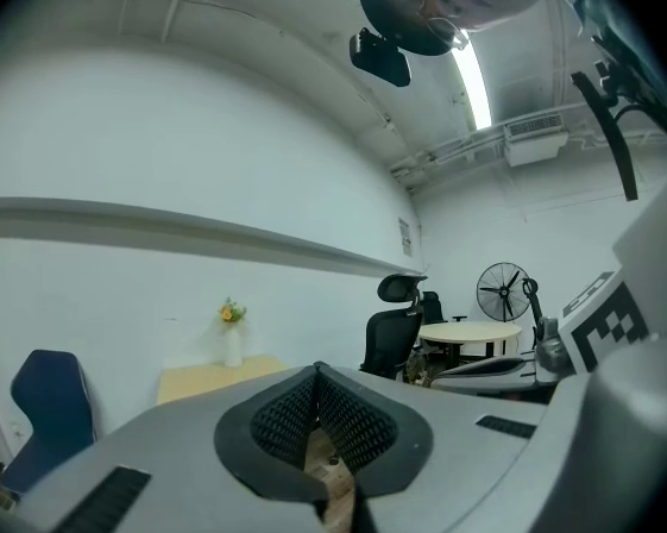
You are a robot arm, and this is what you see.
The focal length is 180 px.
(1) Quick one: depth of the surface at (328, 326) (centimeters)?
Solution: 146.6 cm
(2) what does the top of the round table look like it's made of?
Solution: light wood or wood laminate
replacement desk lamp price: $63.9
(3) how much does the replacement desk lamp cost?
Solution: the replacement desk lamp costs $63.9.
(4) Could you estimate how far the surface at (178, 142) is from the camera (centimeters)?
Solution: 67.4 cm
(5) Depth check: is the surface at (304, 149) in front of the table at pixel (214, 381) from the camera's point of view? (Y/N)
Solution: N
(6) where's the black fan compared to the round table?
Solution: the black fan is just behind the round table, near the wall.
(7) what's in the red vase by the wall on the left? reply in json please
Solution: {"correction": "the vase is white, not red", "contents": "yellow and orange flowers with some green"}
